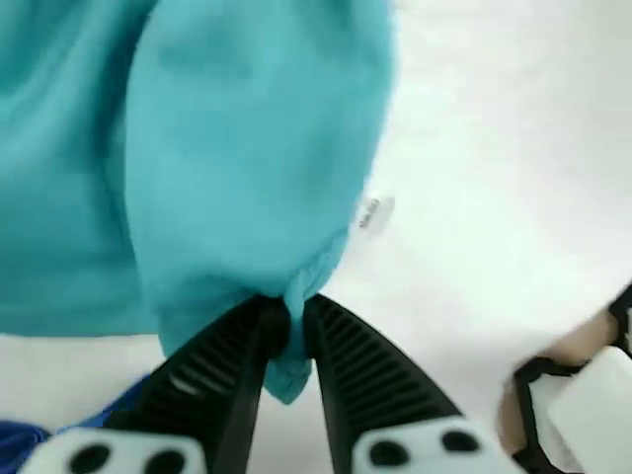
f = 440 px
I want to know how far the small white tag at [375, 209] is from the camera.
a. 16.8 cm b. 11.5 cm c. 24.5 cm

a.

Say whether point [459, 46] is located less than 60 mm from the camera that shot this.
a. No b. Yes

a.

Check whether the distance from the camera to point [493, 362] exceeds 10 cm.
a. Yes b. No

a.

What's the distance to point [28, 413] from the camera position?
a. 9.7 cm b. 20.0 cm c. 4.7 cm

b.

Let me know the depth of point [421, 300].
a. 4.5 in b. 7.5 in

b.

